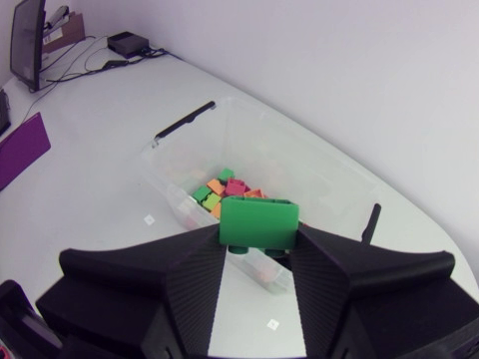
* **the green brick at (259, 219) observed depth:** 8.7cm
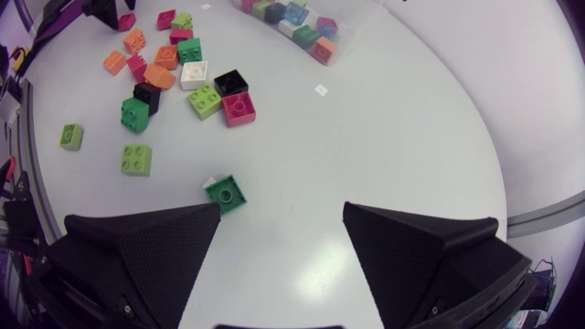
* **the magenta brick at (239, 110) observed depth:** 23.5cm
